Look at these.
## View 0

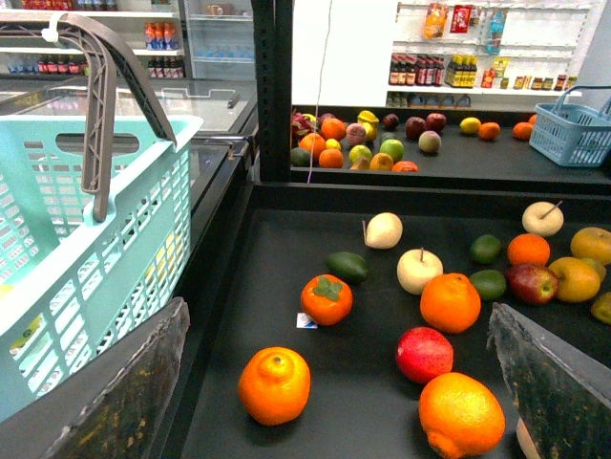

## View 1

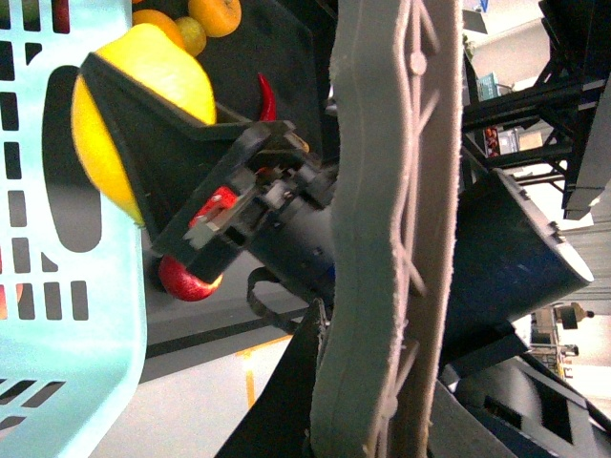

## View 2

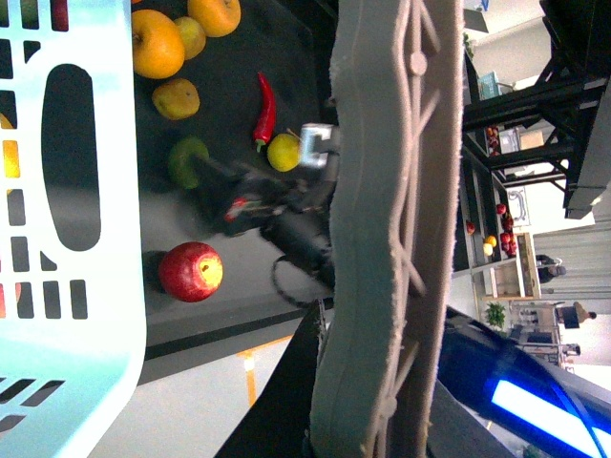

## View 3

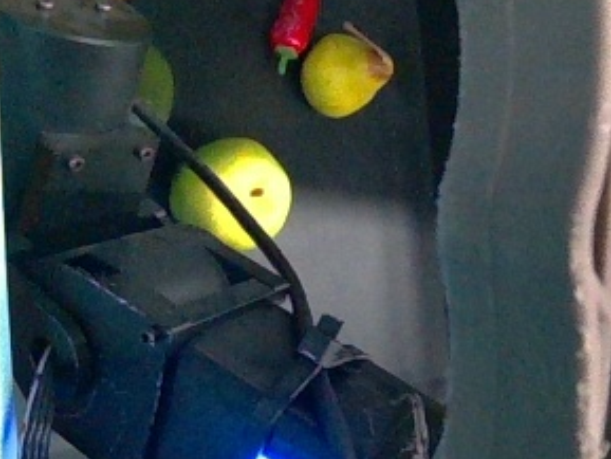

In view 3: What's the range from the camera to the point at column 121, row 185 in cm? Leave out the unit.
27.0
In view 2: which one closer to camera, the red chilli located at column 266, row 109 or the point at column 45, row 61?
point at column 45, row 61
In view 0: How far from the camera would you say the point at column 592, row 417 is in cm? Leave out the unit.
6.9
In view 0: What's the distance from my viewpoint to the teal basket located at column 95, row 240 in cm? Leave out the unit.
23.7
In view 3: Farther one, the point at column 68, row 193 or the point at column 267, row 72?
point at column 267, row 72
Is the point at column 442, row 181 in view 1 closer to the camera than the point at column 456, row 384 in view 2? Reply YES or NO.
YES
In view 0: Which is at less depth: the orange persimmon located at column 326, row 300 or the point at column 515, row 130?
orange persimmon located at column 326, row 300
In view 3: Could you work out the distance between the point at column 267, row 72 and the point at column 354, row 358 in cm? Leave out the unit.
48.7
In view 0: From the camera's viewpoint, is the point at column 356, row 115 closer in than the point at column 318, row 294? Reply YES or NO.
NO
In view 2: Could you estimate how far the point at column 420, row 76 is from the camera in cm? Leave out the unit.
6.5
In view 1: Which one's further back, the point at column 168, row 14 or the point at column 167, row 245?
point at column 168, row 14
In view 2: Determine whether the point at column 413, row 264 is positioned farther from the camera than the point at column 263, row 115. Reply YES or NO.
NO
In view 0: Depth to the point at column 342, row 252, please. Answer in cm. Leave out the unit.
83.1
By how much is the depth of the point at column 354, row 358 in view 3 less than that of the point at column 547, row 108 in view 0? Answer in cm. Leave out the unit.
117.5
